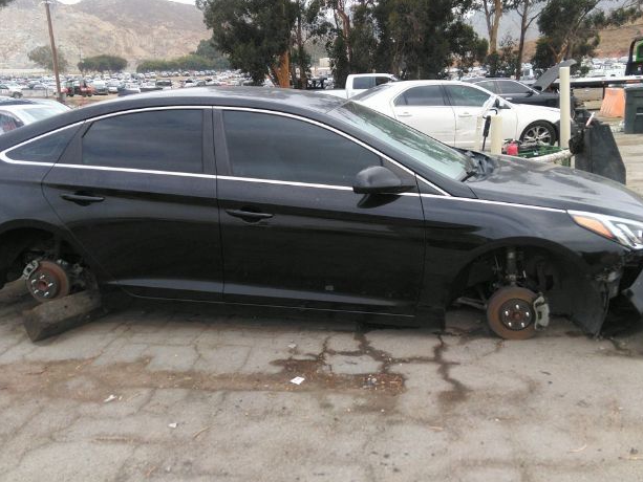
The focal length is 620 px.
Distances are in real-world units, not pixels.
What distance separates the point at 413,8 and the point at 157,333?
79.1ft

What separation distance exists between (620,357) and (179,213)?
2729 millimetres

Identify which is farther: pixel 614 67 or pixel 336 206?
pixel 614 67

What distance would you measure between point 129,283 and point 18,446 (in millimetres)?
1283

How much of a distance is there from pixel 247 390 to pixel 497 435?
131 cm

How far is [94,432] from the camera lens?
3041 millimetres

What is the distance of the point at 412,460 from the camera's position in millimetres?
2765

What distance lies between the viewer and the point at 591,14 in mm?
28581

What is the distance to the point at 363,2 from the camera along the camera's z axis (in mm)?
27606

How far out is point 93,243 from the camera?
12.9 ft

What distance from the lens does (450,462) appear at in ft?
9.02

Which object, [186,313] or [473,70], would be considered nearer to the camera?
[186,313]

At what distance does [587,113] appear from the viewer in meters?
7.27

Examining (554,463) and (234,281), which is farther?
(234,281)

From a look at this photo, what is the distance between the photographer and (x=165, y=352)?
3.87 m

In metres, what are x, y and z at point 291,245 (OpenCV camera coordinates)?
(-0.18, 0.03, 3.71)

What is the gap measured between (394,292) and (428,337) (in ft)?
1.47

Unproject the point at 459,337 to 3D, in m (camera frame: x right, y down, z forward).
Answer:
(0.87, 0.61, 3.95)

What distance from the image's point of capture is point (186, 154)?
3883mm

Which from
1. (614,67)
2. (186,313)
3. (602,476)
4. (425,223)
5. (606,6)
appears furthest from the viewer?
(614,67)

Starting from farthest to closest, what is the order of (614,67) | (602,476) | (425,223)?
(614,67)
(425,223)
(602,476)

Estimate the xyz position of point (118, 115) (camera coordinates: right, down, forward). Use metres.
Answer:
(-1.34, -0.82, 4.02)

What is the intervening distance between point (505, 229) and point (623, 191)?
1094mm
